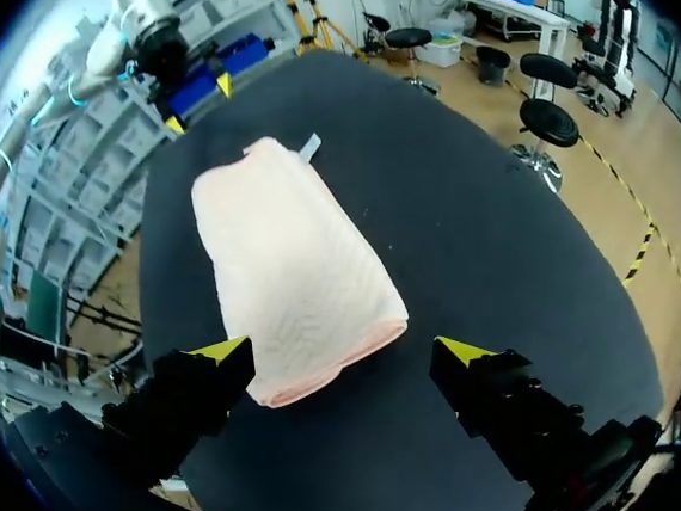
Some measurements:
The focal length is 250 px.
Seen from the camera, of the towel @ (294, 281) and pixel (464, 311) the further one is the towel @ (294, 281).
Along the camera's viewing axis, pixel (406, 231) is 11 in out.
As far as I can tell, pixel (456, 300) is 9 in from the camera.
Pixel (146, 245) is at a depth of 18 in.
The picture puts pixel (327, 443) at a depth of 8 in.
